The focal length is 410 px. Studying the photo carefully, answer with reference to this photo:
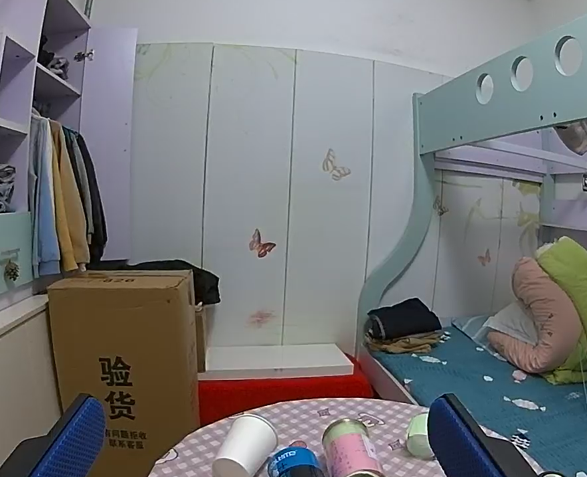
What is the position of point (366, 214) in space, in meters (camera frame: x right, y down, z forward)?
(0.354, -0.121, 1.970)

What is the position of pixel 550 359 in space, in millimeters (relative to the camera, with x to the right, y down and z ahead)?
(1049, 455, 1361)

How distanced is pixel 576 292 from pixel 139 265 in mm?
1906

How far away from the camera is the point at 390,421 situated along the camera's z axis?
24.92 inches

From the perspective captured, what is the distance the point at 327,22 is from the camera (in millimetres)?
1898

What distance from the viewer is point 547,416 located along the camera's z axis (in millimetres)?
1082

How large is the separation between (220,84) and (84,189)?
2.619 feet

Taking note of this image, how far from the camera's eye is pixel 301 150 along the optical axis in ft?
6.229

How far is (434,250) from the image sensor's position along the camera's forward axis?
2030 millimetres

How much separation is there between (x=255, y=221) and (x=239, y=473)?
4.899 ft

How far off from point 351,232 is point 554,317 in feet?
3.365

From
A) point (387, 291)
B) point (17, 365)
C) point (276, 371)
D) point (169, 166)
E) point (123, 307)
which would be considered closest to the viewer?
point (17, 365)

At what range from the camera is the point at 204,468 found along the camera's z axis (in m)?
0.486

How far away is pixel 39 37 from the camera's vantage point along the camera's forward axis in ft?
3.722

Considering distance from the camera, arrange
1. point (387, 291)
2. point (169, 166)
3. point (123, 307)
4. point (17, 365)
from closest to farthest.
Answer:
point (17, 365), point (123, 307), point (169, 166), point (387, 291)

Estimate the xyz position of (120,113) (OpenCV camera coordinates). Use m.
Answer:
(-0.767, -0.580, 1.672)

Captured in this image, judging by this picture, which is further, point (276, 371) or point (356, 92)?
point (356, 92)

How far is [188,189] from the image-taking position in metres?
1.821

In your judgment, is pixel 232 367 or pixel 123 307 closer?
pixel 123 307

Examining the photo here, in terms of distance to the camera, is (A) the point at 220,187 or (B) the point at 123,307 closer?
(B) the point at 123,307

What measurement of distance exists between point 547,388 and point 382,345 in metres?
0.766

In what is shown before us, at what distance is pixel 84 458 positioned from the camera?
8.6 cm

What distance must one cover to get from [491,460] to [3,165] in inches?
56.19
